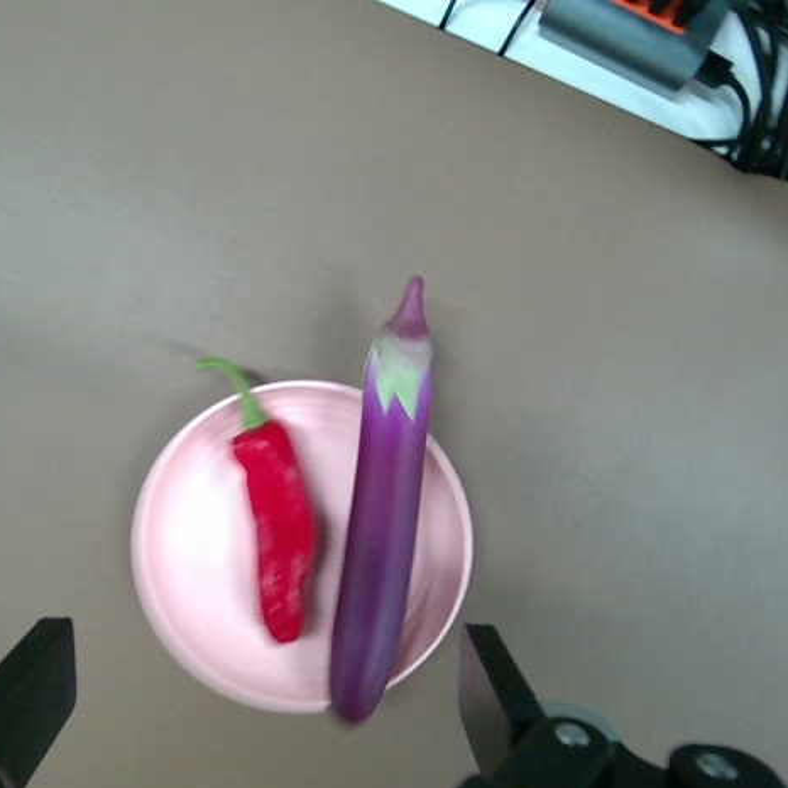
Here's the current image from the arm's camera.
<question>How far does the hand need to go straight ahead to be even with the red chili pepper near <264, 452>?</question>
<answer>20.0 centimeters from the fingertips.</answer>
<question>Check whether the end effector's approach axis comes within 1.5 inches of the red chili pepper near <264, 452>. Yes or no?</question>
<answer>yes</answer>
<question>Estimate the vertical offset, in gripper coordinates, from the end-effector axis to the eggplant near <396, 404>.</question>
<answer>The gripper should go 5.1 centimeters up.</answer>
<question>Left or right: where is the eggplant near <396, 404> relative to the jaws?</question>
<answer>Right!</answer>
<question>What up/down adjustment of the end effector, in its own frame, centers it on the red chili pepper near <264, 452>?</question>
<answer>Go 2.3 centimeters up.</answer>
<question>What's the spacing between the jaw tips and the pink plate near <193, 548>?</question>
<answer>About 24.5 centimeters.</answer>
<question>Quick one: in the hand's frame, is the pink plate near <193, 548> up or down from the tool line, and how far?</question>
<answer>Move 4.1 centimeters down.</answer>
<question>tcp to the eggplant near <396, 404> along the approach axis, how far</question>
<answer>Roughly 17.2 centimeters ahead of the tips.</answer>
